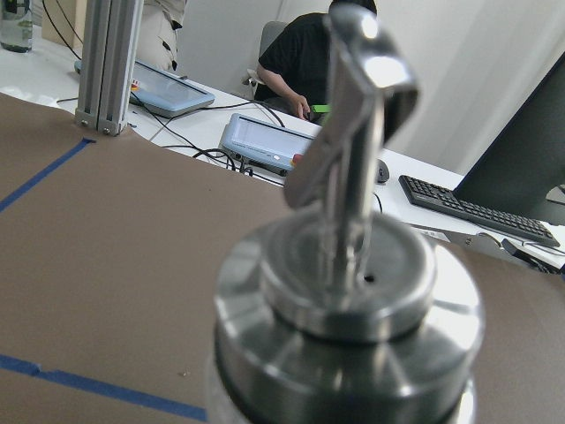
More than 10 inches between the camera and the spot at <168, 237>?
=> yes
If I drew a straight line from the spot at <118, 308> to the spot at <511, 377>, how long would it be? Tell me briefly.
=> approx 16.9 inches
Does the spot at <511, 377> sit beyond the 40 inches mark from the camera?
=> no
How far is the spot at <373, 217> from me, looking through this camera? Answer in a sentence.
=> I'd estimate 5.9 inches.
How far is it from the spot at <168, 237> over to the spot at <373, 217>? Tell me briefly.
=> Close to 14.1 inches.
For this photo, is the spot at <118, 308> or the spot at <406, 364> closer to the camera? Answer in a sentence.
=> The spot at <406, 364> is closest.
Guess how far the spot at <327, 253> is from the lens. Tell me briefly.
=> Roughly 5.2 inches.
